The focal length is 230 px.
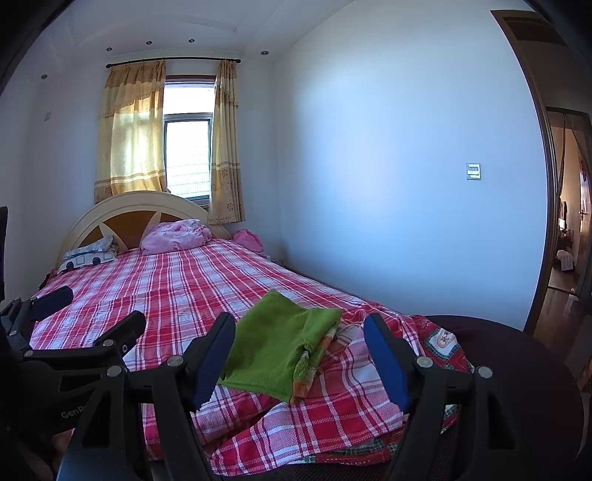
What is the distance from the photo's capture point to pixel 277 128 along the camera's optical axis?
2.272 meters

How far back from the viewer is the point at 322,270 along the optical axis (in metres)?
2.106

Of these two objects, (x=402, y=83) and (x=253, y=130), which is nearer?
(x=402, y=83)

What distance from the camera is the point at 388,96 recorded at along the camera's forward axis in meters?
1.190

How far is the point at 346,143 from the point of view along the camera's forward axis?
1590 millimetres

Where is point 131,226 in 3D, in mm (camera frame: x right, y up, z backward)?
(-1505, 266, -1647)

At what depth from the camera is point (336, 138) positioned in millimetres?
1662

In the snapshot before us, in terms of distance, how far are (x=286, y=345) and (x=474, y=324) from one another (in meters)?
0.477

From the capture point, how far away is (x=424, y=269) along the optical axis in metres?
1.290

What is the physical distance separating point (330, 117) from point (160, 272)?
1.704 metres

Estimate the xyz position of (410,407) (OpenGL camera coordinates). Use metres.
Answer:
(0.042, -0.057, -0.064)

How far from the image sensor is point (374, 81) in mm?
1226

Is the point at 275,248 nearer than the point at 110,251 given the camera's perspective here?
No

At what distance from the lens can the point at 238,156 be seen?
2056 mm

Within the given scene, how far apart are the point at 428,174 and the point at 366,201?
0.520m

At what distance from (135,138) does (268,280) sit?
1951mm

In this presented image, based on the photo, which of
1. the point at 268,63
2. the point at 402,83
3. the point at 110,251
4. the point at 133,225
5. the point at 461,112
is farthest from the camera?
the point at 268,63
